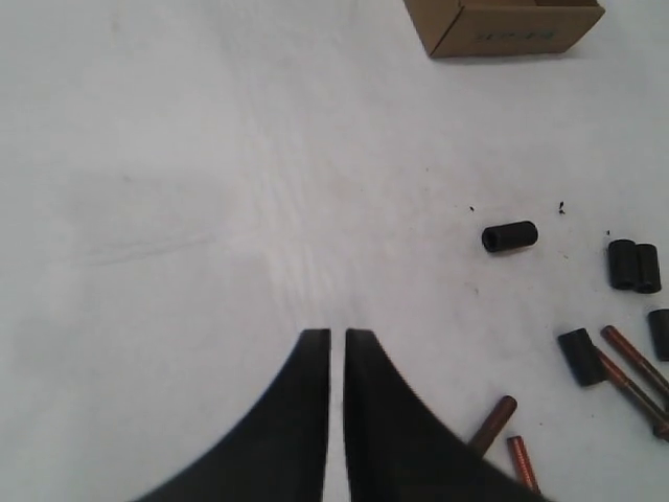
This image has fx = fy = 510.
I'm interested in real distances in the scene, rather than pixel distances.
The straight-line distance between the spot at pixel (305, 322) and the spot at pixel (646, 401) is 224 millimeters.
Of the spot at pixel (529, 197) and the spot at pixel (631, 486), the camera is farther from the spot at pixel (529, 197).
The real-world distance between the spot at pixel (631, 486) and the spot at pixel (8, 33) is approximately 451 millimeters.
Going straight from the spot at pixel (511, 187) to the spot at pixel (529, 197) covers 15 millimeters.
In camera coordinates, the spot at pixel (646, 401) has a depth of 329 millimeters.
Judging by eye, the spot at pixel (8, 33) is 297 millimeters from the camera.
